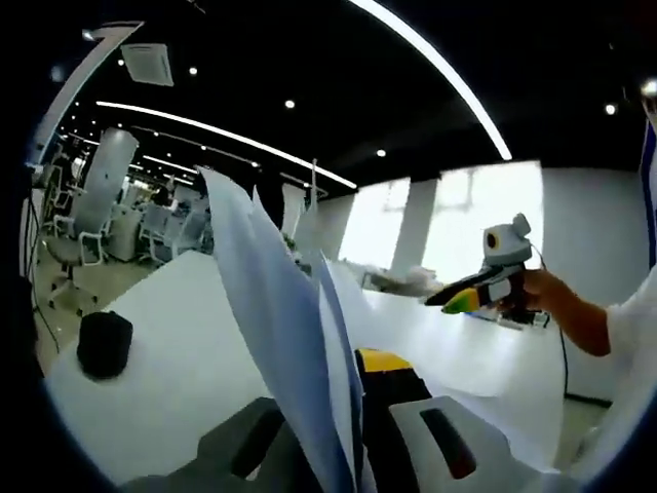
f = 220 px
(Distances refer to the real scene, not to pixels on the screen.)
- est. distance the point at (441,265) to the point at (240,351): 3.03 metres
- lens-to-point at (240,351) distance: 0.23 metres
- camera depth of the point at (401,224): 3.74 metres
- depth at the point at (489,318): 1.11 metres
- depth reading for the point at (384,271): 3.77 metres
